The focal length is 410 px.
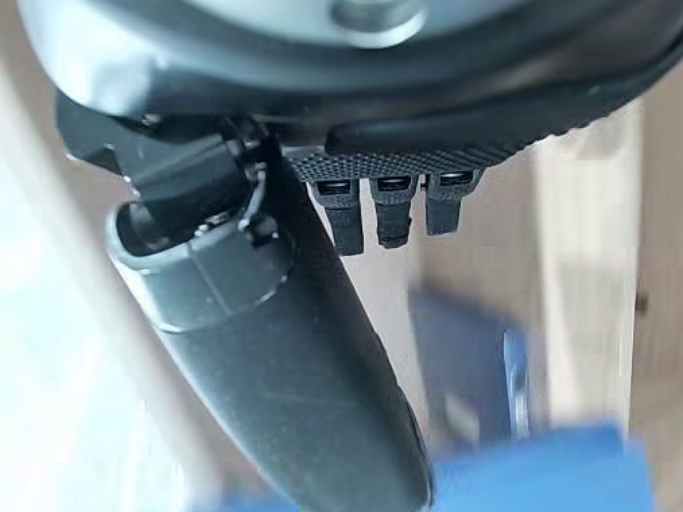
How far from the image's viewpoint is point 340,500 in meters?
0.078

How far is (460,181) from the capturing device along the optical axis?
0.361 feet

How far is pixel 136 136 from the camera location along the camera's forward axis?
0.187 feet

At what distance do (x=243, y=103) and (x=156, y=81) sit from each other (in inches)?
0.40

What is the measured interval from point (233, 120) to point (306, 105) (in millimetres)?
10

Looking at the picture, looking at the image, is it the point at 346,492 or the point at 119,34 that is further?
the point at 346,492

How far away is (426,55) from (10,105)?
236mm

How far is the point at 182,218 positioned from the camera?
0.060 meters

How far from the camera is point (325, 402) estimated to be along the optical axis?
6.8cm

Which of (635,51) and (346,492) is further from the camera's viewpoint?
(346,492)

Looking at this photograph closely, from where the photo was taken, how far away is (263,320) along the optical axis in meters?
0.060

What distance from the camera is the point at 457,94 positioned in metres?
0.054

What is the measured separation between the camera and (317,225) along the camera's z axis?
0.225 feet

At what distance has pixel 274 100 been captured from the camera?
0.053 metres

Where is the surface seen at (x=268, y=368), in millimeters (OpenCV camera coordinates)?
(-12, 18, 63)

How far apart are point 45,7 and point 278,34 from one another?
0.024 metres

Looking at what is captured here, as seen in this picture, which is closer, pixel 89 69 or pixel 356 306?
pixel 89 69

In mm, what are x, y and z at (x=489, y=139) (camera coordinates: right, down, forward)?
(22, -18, 63)

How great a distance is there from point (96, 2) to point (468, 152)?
54mm

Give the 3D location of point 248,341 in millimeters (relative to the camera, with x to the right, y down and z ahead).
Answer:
(-14, 13, 61)
